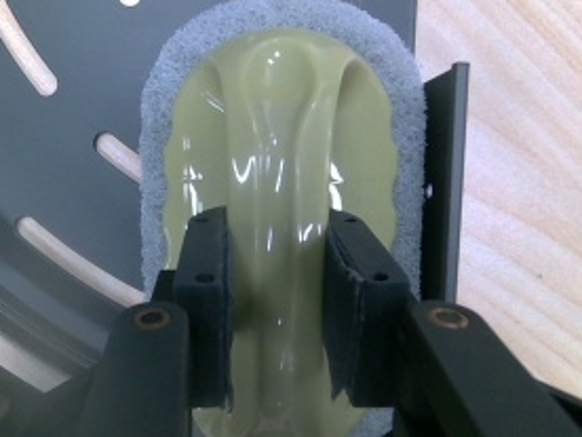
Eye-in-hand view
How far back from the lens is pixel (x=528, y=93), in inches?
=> approx. 6.3 inches
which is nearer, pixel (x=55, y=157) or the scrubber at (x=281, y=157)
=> the scrubber at (x=281, y=157)
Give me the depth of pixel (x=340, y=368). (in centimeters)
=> approx. 8.7 centimeters
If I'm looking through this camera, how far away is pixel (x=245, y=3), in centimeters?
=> approx. 12.1 centimeters
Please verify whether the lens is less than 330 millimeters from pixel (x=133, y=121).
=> yes
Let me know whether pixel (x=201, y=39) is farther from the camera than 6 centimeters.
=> yes
